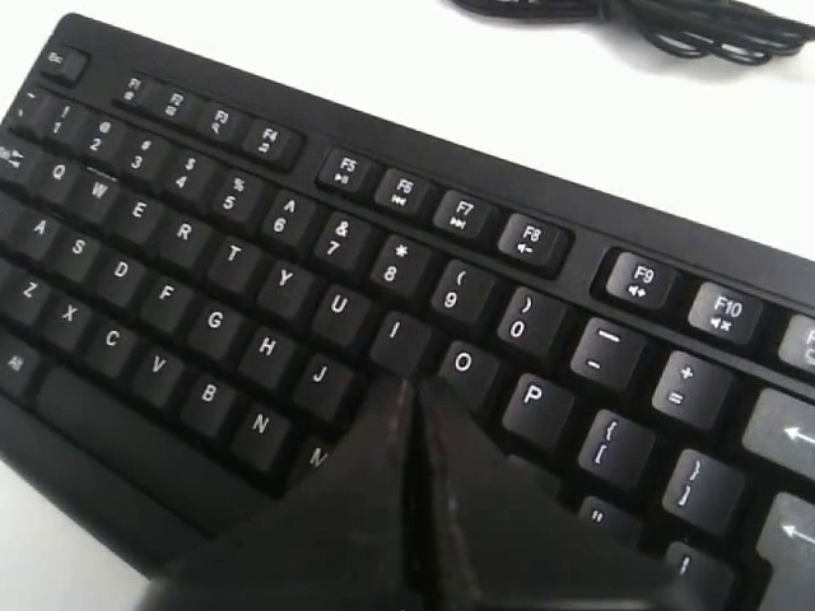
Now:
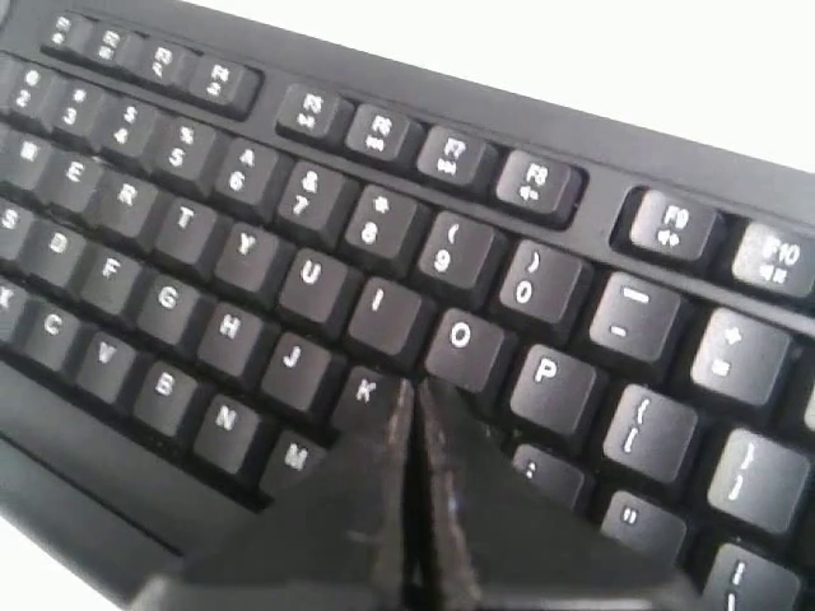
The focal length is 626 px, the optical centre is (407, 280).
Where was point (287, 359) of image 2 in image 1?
[315, 376]
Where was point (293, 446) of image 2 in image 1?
[317, 450]
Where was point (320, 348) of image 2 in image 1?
[344, 367]
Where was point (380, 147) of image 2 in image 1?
[403, 203]
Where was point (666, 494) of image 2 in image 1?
[627, 499]
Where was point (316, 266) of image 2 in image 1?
[344, 299]
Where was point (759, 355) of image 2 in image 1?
[706, 389]
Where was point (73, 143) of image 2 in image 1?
[139, 185]
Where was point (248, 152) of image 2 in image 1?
[291, 201]
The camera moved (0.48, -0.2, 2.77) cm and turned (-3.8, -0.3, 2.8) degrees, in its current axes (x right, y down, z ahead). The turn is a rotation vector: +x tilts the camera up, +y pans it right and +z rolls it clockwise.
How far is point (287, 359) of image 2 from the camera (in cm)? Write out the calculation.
Match in image 1: (315, 376)
Lens distortion: small
With the camera's turn undone = (315, 376) rotated by (3.8, 0.3, -2.8) degrees = (323, 338)
Shift in x = 323 - 287 = 36 px
Pixels from centre = 323 - 407 = -84 px
Depth = (focal length * move right - pixels from centre * move ahead) / shift = (626 * 0.48 - (-84) * 2.77) / 36 = (300.48 - (-232.68)) / 36 = 533.16 / 36 = 14.8 cm
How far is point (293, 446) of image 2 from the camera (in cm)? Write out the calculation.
Match in image 1: (317, 450)
Lens distortion: small
With the camera's turn undone = (317, 450) rotated by (3.8, 0.3, -2.8) degrees = (329, 410)
Shift in x = 329 - 293 = 36 px
Pixels from centre = 329 - 407 = -78 px
Depth = (focal length * move right - pixels from centre * move ahead) / shift = (626 * 0.48 - (-78) * 2.77) / 36 = (300.48 - (-216.06)) / 36 = 516.54 / 36 = 14.3 cm
